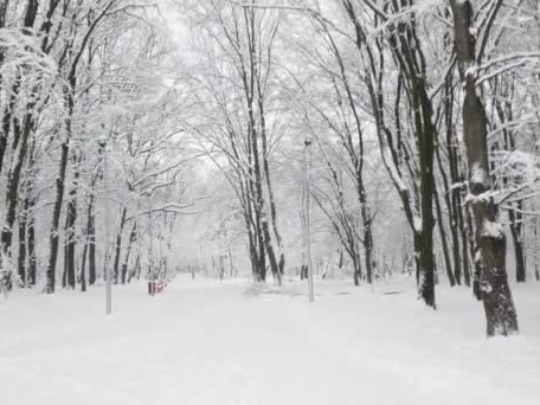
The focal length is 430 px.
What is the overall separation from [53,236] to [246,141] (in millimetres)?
11775

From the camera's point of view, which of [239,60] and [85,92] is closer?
[85,92]

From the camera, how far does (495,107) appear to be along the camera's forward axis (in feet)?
60.9

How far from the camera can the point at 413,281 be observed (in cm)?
3535

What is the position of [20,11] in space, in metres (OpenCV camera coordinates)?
(-9.40, -7.22, 15.55)

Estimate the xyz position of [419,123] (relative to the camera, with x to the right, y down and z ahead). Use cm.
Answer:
(396, -209, 1163)

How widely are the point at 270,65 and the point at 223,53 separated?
3.21 m

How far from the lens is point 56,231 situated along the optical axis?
687 inches

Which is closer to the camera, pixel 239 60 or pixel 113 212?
pixel 239 60

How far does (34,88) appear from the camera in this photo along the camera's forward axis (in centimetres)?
1324

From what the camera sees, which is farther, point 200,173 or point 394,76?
point 200,173

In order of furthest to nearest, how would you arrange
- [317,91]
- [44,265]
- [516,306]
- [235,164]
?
[44,265] > [235,164] > [317,91] > [516,306]

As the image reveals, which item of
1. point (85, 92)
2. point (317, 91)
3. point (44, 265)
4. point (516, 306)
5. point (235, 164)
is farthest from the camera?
point (44, 265)

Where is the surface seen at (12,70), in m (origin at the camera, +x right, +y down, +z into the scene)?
(-6.45, -3.31, 10.31)

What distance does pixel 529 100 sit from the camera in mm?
17409

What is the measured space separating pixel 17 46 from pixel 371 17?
11068mm

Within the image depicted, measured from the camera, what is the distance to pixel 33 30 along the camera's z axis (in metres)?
11.4

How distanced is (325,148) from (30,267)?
65.9 ft

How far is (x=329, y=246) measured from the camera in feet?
157

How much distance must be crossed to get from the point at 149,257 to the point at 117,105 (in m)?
19.5

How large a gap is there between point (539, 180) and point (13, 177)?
13.5 m

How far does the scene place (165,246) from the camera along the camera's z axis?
4607 centimetres

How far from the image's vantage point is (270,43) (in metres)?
22.5
